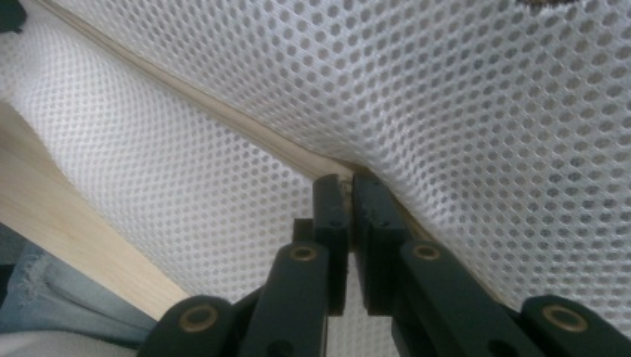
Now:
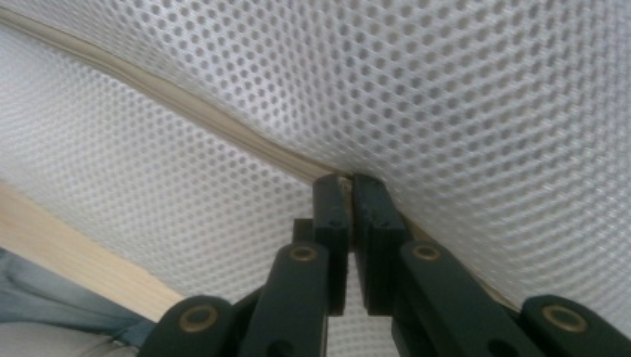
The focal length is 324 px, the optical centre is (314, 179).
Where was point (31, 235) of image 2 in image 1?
[87, 249]
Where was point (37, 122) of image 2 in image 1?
[131, 145]
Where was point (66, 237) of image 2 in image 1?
[125, 256]
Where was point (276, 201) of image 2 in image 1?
hidden
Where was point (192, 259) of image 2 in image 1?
hidden
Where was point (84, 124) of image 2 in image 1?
[186, 155]
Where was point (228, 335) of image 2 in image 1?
on the gripper
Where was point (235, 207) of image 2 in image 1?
hidden
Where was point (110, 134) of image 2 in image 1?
[218, 172]
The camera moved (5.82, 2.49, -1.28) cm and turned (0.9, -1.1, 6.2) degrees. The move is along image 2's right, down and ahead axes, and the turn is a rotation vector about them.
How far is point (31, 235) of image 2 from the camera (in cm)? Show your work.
In image 1: (87, 249)
Lens distortion: small
With the camera's turn undone = (87, 249) rotated by (-0.9, 1.1, -6.2) degrees = (104, 277)
Shift in x = 104 - 31 = 73 px
Pixels from centre = 104 - 314 = -210 px
Depth = (focal length × move right - pixels from centre × move ahead) / shift = (324 × 5.82 - (-210) × (-1.28)) / 73 = (1885.68 - 268.8) / 73 = 1616.88 / 73 = 22.1 cm
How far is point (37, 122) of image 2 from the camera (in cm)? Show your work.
In image 1: (131, 145)
Lens distortion: small
With the camera's turn undone = (131, 145) rotated by (-0.9, 1.1, -6.2) degrees = (137, 170)
Shift in x = 137 - 37 = 100 px
Pixels from centre = 137 - 314 = -177 px
Depth = (focal length × move right - pixels from centre × move ahead) / shift = (324 × 5.82 - (-177) × (-1.28)) / 100 = (1885.68 - 226.56) / 100 = 1659.12 / 100 = 16.6 cm
